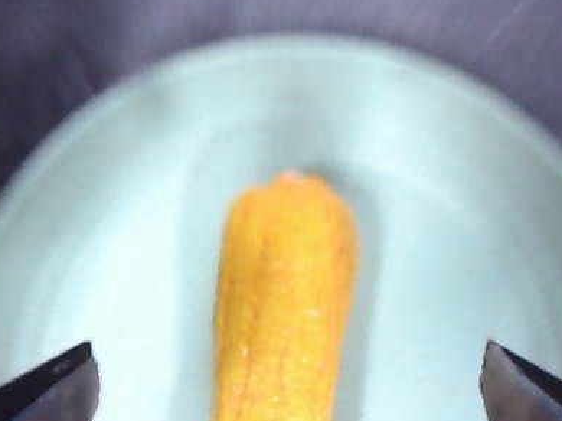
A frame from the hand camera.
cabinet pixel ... No cabinet visible
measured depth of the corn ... 16.9 centimeters
